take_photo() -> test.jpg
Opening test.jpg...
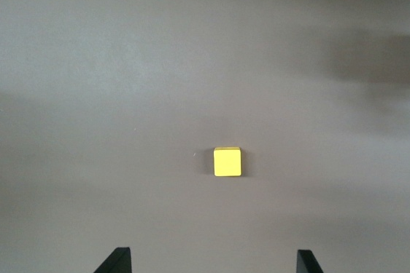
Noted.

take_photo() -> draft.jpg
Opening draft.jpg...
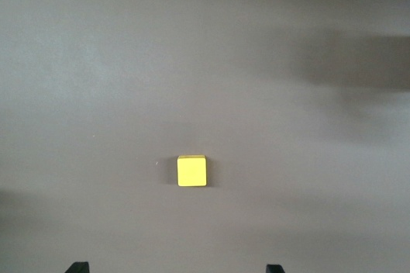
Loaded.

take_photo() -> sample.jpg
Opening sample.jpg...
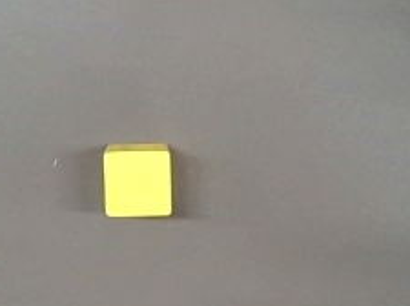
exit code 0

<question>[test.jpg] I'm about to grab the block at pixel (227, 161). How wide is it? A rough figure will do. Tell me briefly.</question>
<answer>Approximately 5 cm.</answer>
